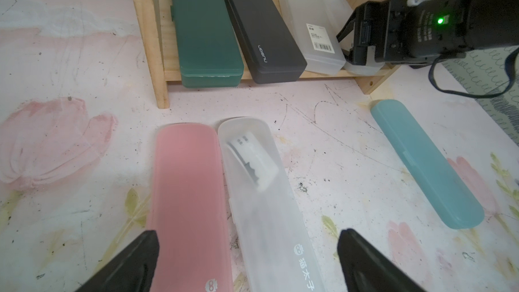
Prompt: Euclidean distance, fingertips → the blue case at pixel 425,163? No need to be exact.
Response: 36 centimetres

Prompt: How much does the wrist need to advance for the fingertips to be even with the pink case at pixel 189,190? No need to be exact.
Response: 10 centimetres

Prompt: How much space is there between your fingertips and the frosted case at pixel 262,216? No need to be exact.
Response: 14 centimetres

Prompt: Left or right: which way must the jaws travel to line up with the pink case at pixel 189,190?
Response: Left

